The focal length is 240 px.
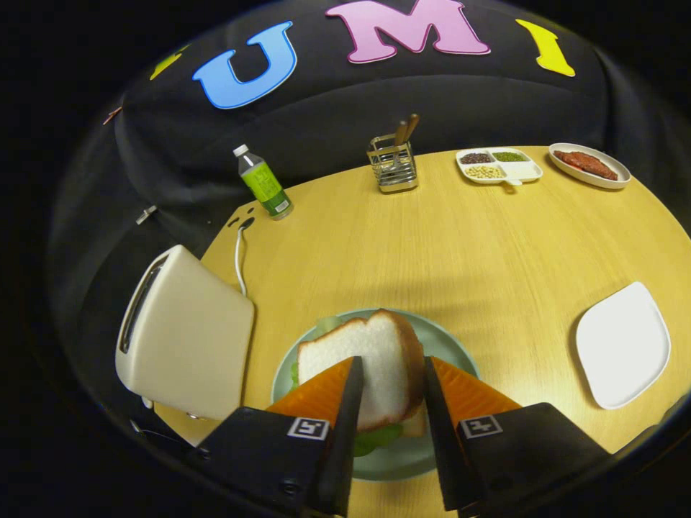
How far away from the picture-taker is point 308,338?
237 millimetres

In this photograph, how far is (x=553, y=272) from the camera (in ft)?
0.633

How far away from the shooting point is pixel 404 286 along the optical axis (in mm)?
275

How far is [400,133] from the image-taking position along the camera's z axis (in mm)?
315

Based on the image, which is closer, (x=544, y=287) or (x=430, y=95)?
(x=544, y=287)

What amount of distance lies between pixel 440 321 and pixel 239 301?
26.0cm

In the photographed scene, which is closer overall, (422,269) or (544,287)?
(544,287)

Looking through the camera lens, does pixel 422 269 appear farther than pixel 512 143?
No

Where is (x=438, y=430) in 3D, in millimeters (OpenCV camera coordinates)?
(31, 76, 62)

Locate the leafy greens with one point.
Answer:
(379,436)

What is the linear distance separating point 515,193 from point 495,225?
0.349ft

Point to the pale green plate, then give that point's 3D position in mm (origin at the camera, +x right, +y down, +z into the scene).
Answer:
[447,347], at (88, 91, 183)

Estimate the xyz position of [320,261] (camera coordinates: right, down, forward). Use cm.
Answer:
(-4.0, 0.4, 37.8)

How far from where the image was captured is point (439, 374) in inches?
4.27

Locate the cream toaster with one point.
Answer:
(179, 345)

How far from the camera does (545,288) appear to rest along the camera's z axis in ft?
0.612

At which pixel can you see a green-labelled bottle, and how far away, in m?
[264,183], 0.493 m

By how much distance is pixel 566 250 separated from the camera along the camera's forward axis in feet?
0.656

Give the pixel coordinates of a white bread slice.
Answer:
(363,344)

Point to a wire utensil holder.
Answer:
(394, 167)

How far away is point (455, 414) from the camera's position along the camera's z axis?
0.069m

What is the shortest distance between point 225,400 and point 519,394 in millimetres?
315

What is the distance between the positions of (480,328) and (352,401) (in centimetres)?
16.7
